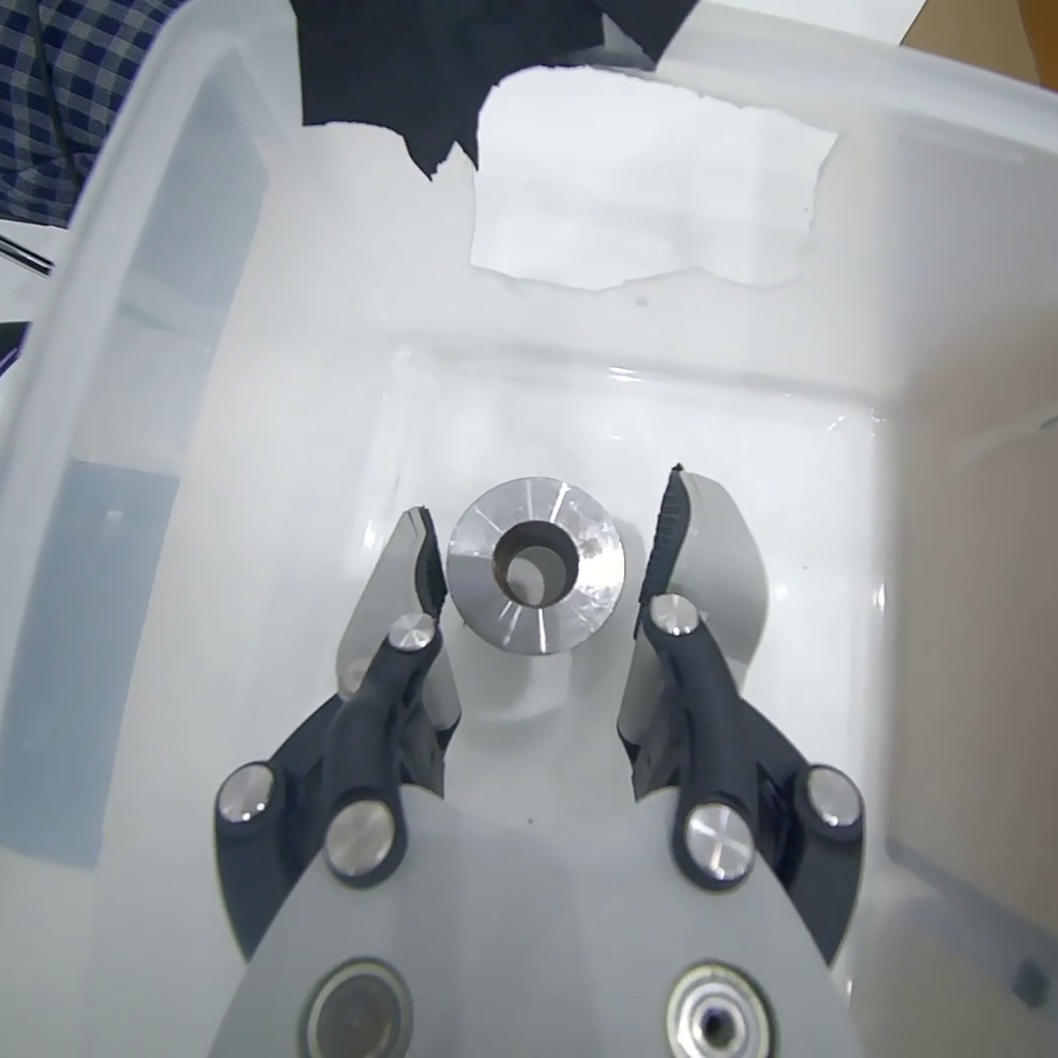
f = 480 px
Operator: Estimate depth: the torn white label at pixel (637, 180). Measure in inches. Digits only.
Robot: 3.7
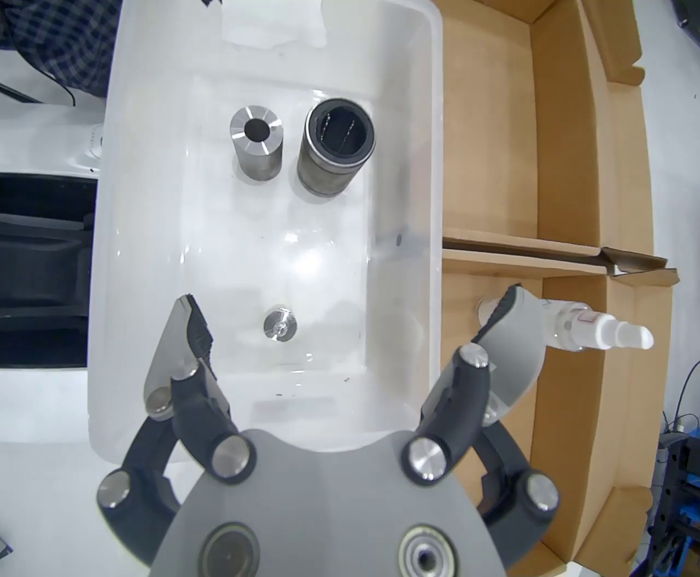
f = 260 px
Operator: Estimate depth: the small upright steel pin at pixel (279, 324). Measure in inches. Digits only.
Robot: 7.7
